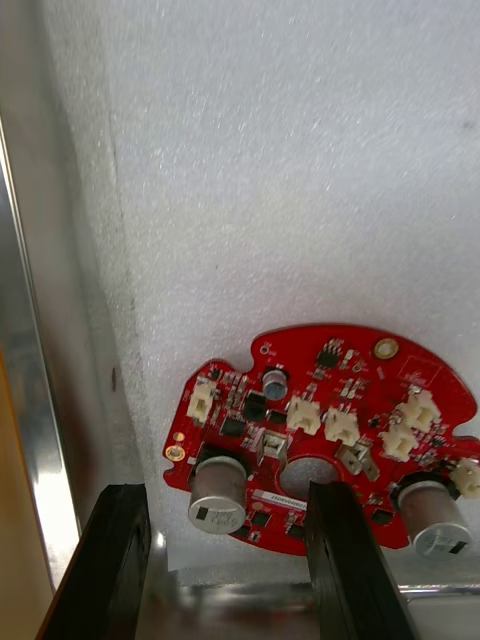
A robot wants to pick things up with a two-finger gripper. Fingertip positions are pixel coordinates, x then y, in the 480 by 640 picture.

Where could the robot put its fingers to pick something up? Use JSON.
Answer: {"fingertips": [[158, 476], [282, 492]]}

